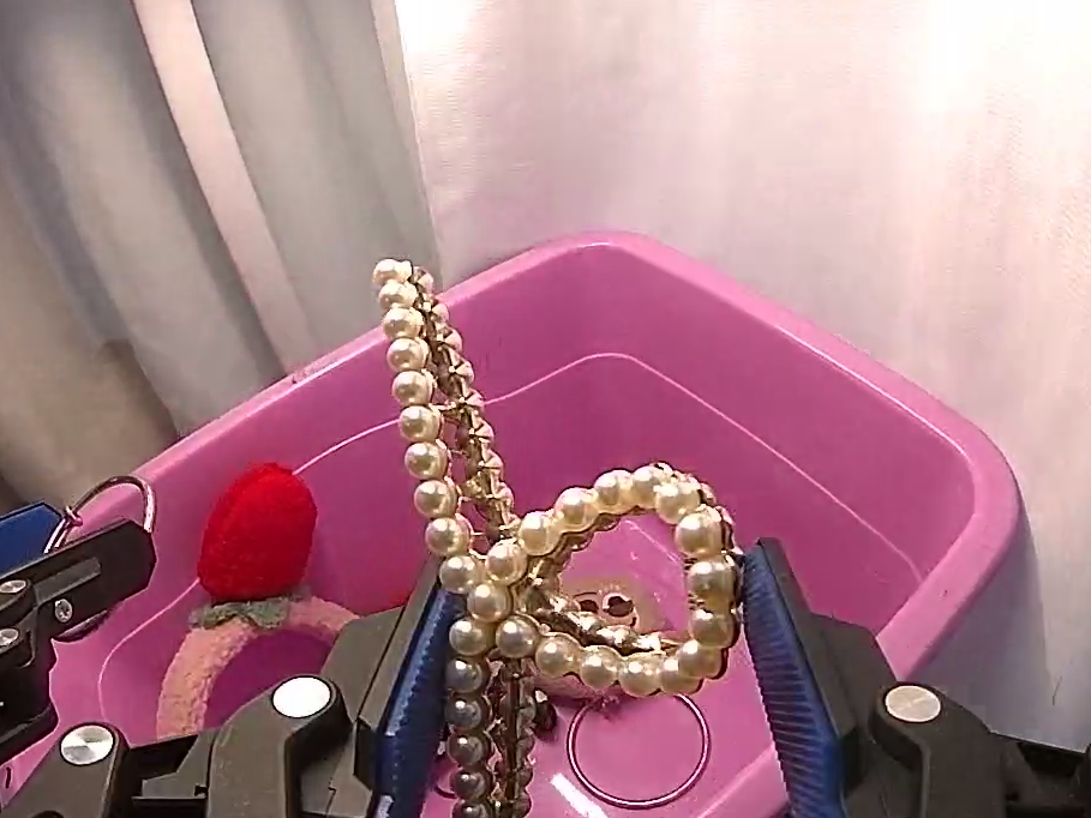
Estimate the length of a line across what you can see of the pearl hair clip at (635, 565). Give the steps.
True size ≈ 4.2 cm
Opposite edges: (451, 593), (736, 551)
Size in the image = √((736 - 451)² + (593 - 551)²) = 288 px
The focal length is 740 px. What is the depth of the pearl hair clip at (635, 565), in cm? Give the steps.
Distance = focal length · true size / size in the image = 740 · 4.2 / 288 = 10.8 cm
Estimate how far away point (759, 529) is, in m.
0.347
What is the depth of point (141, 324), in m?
0.409
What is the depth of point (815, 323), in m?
0.306
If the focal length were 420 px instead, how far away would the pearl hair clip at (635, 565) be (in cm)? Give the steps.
Distance = focal length · true size / size in the image = 420 · 4.2 / 288 = 6.1 cm
